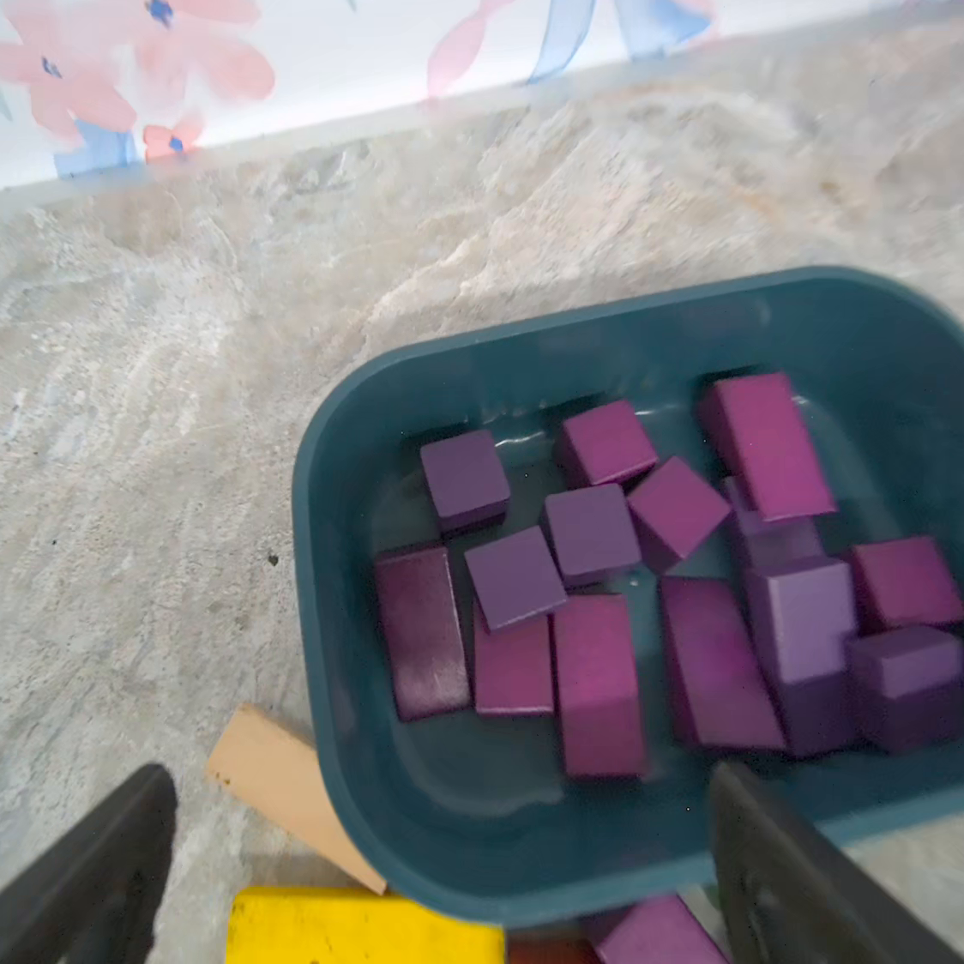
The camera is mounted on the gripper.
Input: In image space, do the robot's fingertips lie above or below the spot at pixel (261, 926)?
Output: above
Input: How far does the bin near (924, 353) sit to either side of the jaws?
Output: right 174 mm
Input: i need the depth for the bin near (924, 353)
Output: 209 mm
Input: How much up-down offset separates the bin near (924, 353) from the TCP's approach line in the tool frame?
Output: up 25 mm
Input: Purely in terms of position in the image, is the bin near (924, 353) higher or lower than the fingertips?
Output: higher
